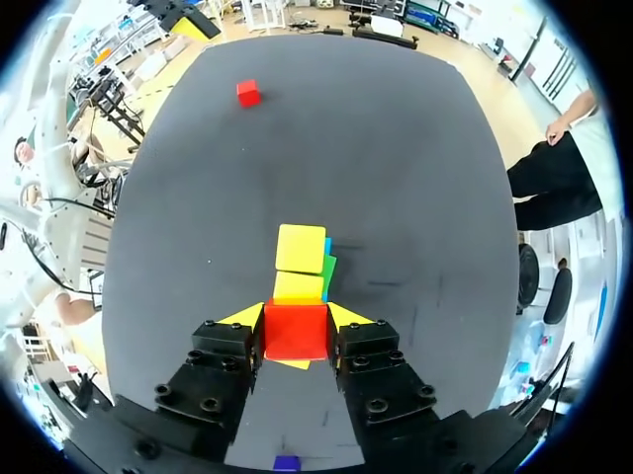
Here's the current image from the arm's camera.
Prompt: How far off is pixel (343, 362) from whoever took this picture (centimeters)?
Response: 6.2 centimeters, roughly.

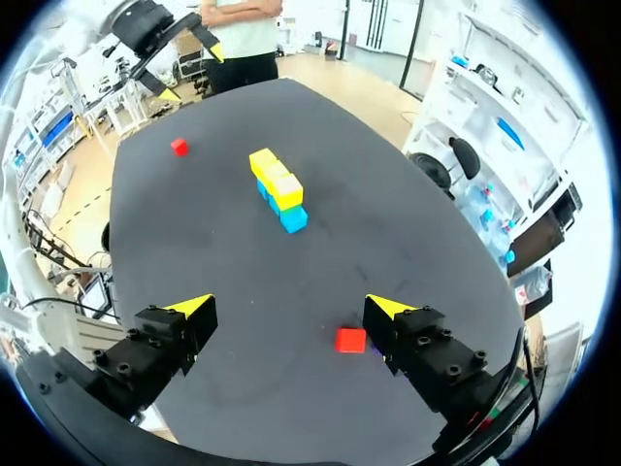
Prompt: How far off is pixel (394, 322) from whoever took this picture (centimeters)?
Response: 7.2 centimeters, roughly.

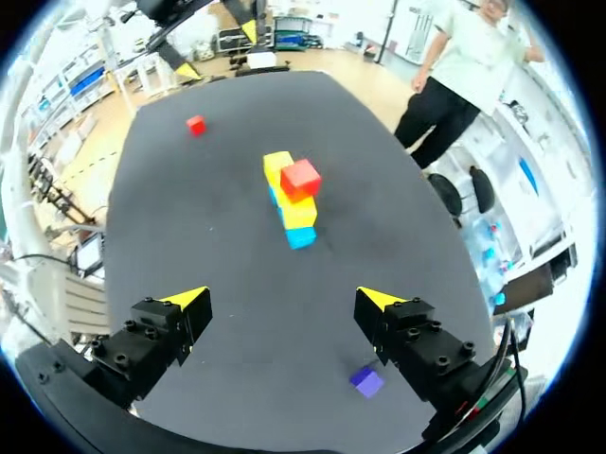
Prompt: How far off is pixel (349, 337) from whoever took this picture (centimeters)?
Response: 22.7 centimeters, roughly.

